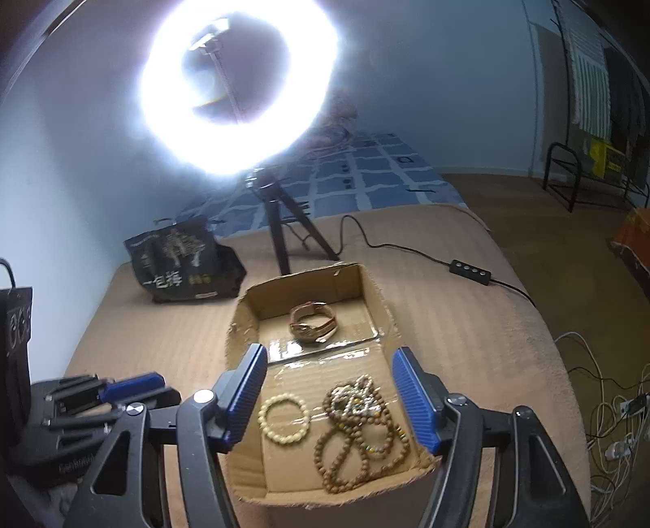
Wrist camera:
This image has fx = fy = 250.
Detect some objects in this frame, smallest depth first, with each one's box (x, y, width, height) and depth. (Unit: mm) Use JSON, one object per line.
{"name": "cardboard box", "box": [226, 264, 209, 242], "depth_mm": 193}
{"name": "pale yellow bead bracelet", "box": [258, 393, 53, 52], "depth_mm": 220}
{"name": "brown bead necklace", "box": [314, 375, 97, 118], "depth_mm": 233}
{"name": "black inline remote control", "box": [449, 259, 42, 27], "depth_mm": 329}
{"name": "black plastic bag", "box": [125, 216, 121, 86], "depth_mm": 388}

